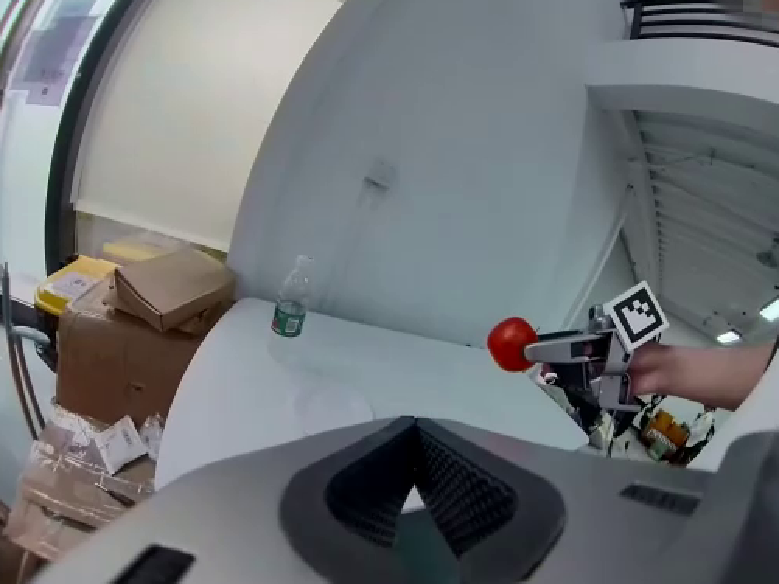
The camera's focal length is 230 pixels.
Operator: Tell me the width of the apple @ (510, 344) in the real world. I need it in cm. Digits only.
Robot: 6.1
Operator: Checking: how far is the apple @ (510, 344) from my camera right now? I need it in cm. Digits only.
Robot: 31.0
